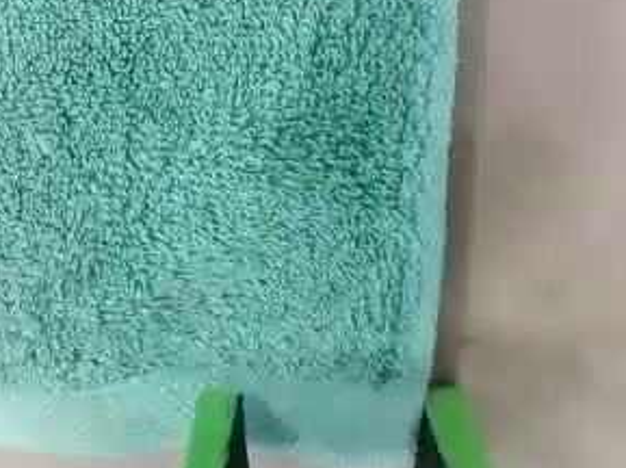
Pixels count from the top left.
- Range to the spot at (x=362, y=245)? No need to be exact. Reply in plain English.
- It's about 0.14 metres away.
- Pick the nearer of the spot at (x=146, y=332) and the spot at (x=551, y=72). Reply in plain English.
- Closer: the spot at (x=551, y=72)
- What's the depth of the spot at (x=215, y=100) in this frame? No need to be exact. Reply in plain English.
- 0.14 metres or so.
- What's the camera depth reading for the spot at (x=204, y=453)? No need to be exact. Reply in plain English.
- That's 0.13 metres.
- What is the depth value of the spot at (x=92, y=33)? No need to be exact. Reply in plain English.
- It's about 0.14 metres away.
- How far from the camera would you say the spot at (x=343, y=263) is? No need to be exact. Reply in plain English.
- I'd estimate 0.14 metres.
